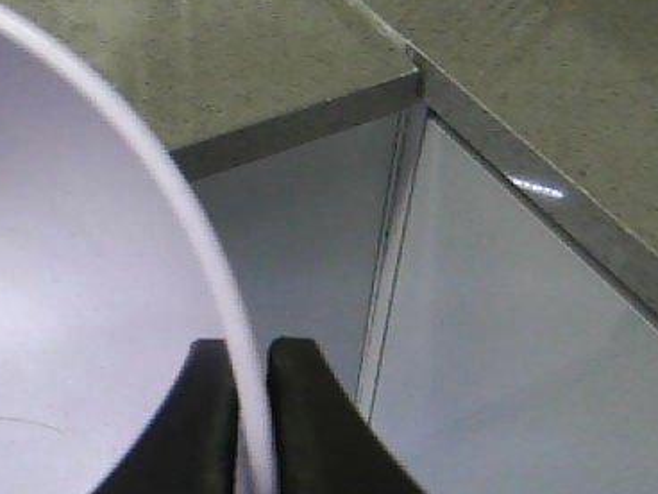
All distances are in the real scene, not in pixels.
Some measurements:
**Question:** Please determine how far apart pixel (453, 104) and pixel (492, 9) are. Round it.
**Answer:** Roughly 0.12 m

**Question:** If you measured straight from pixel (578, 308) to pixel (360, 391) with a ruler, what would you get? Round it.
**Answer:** Roughly 0.45 m

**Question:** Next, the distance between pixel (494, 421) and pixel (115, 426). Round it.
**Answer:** Roughly 0.71 m

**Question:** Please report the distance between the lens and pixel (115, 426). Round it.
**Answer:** Roughly 0.15 m

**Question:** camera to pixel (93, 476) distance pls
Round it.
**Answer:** Roughly 0.15 m

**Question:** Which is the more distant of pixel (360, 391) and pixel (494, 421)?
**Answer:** Pixel (360, 391)

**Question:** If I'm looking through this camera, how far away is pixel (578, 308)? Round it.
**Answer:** Roughly 0.67 m

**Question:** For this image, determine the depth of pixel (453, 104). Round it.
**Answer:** Roughly 0.70 m

